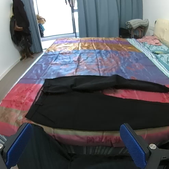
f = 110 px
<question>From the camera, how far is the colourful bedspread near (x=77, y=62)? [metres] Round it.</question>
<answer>0.93 m</answer>
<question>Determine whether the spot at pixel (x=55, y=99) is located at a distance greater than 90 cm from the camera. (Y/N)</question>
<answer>N</answer>
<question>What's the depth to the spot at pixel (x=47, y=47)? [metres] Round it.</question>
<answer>2.96 m</answer>
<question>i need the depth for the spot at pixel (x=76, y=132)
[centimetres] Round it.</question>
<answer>39 cm</answer>
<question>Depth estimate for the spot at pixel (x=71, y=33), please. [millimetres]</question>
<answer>3191 mm</answer>
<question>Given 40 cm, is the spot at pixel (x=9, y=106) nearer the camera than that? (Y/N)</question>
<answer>N</answer>
